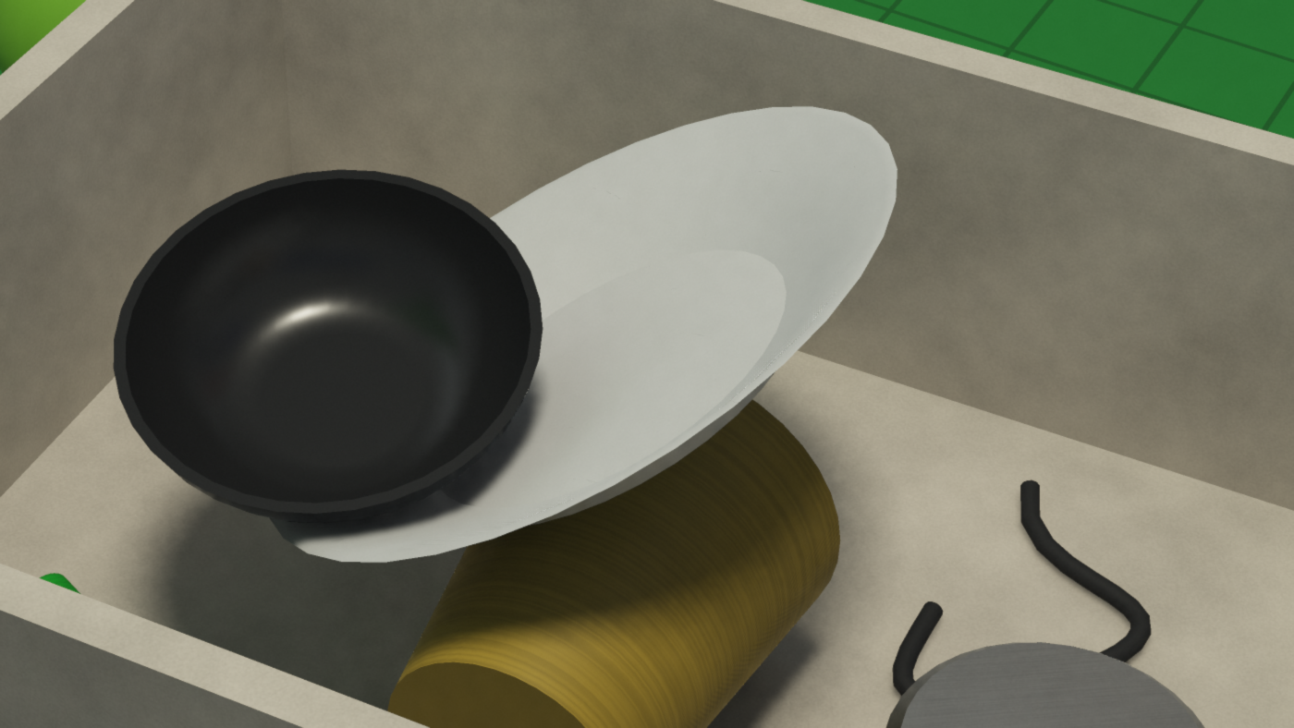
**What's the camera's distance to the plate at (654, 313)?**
The distance between the lens and the plate at (654, 313) is 71.4 cm.

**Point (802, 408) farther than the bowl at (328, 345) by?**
The extra depth of point (802, 408) over the bowl at (328, 345) is 11.1 cm.

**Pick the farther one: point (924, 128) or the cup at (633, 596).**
Looking at point (924, 128) and the cup at (633, 596), the one further back is point (924, 128).

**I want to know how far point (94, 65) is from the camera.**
Point (94, 65) lies at roughly 76.5 cm from the camera.

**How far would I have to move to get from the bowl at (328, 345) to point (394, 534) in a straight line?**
The vector from the bowl at (328, 345) to point (394, 534) has a length of 7.7 cm.

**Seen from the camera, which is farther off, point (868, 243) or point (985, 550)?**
Out of point (868, 243) and point (985, 550), the one further from the camera is point (985, 550).

